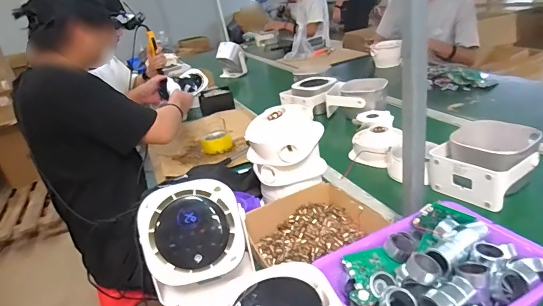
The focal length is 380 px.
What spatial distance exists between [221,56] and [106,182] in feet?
4.501

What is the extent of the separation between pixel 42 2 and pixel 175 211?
0.866m

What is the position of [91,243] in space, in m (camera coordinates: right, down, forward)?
(-0.513, 0.257, 1.081)

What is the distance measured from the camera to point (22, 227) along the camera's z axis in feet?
7.639

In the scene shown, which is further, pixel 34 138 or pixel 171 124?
pixel 171 124

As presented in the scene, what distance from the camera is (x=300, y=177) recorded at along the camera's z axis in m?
0.737

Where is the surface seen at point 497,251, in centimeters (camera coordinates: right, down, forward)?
(29.5, 12.8, 48.5)

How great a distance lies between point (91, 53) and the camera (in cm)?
107.1

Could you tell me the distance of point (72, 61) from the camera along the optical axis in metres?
1.003

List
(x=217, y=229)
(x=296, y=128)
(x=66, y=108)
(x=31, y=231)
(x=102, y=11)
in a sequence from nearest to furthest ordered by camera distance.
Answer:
(x=217, y=229)
(x=296, y=128)
(x=66, y=108)
(x=102, y=11)
(x=31, y=231)

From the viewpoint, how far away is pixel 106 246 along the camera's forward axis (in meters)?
1.063

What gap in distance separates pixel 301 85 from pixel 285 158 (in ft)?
2.495

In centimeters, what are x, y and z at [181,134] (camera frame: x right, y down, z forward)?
(-33.1, -6.8, 137.8)

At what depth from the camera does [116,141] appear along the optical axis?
984 mm

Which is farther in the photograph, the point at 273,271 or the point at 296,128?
the point at 296,128

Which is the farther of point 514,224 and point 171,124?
point 171,124

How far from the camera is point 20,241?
7.600ft

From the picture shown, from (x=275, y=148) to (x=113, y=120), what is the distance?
0.490 metres

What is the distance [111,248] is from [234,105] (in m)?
0.778

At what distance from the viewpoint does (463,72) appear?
4.441ft

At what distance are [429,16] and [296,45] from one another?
30.11 inches

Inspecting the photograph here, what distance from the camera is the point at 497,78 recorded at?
53.80 inches

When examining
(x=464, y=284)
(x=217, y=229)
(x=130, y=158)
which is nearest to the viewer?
(x=464, y=284)
